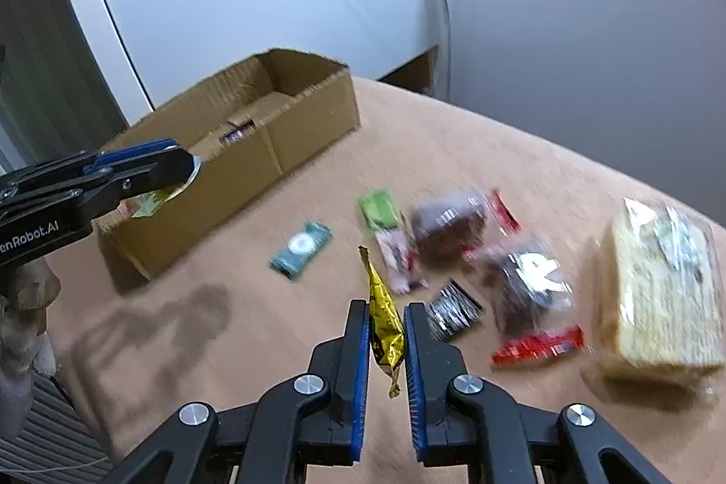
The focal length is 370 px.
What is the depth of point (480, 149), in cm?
30.9
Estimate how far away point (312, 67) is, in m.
0.365
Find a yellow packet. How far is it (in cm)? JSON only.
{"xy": [387, 336], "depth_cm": 10.8}
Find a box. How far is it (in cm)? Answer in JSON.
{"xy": [277, 82], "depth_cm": 43.1}
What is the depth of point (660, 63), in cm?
46.2
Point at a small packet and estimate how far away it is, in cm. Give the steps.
Pixel: (304, 244)
Edges: (280, 272), (322, 224)
Size in pixels = sqrt((322 - 280)**2 + (272 - 224)**2) = 64 px
Physical size ~ 4.7 cm
Distance = focal length * physical size / size in pixels = 370 * 4.7 / 64 = 27.2 cm
